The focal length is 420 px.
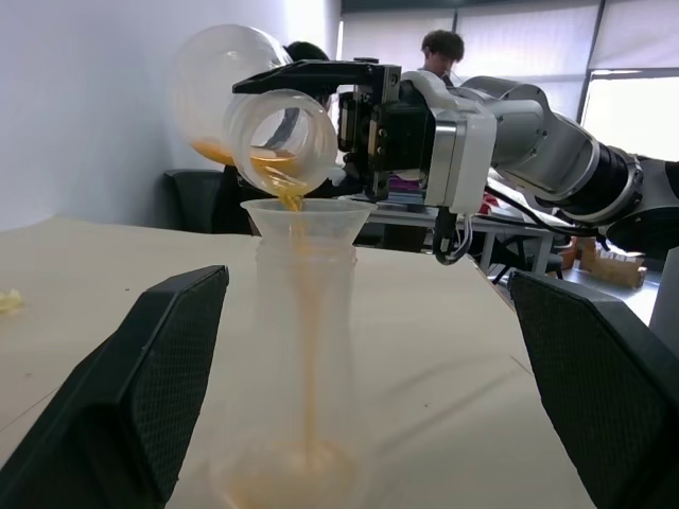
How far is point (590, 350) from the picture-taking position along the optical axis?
7.0cm

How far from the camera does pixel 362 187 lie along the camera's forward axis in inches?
9.91

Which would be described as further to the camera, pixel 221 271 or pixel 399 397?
pixel 399 397

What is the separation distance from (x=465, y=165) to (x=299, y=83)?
9.5 centimetres

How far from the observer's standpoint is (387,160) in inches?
8.98

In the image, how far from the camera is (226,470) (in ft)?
0.751

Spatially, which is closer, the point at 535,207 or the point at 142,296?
the point at 142,296

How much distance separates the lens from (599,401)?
6.8cm

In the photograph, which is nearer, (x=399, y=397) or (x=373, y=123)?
(x=373, y=123)

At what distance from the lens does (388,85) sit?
0.729ft

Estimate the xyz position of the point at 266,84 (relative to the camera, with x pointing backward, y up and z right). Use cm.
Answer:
(-21.0, 8.7, -3.7)

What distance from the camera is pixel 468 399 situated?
0.324m

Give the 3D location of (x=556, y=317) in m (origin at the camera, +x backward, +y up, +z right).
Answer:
(-0.080, -0.012, 0.042)

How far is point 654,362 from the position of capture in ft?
0.198

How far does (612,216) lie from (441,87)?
19.7 centimetres

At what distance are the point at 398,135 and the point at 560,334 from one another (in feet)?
0.541

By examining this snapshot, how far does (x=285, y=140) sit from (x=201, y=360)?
0.174 m
